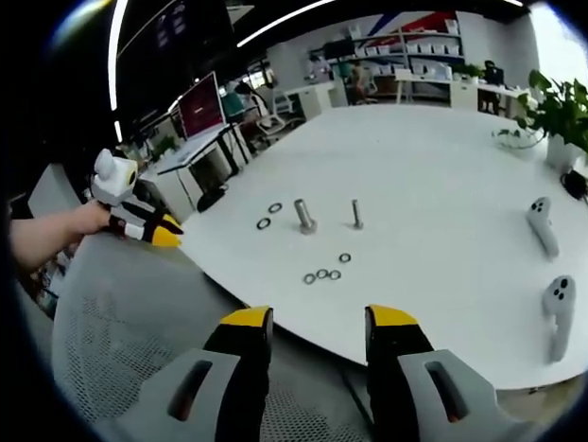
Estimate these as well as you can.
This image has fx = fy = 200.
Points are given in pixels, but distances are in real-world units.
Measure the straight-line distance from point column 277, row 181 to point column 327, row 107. about 3.51m
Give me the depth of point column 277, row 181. about 0.58m
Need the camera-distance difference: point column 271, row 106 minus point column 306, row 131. about 2.28m
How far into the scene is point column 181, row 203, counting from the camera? about 2.15m
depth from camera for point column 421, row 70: about 3.06m
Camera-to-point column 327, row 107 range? about 3.35m
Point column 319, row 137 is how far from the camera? about 0.76m
